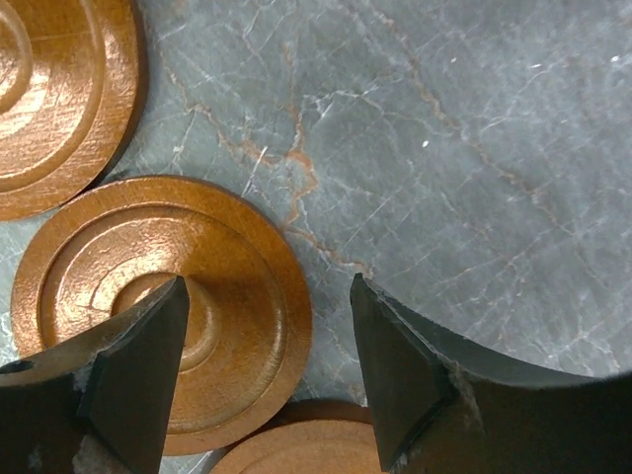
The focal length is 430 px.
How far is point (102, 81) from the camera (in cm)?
13.8
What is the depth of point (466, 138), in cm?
15.3
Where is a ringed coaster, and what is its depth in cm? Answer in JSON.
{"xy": [154, 227], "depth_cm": 15.3}
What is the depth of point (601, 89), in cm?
15.0
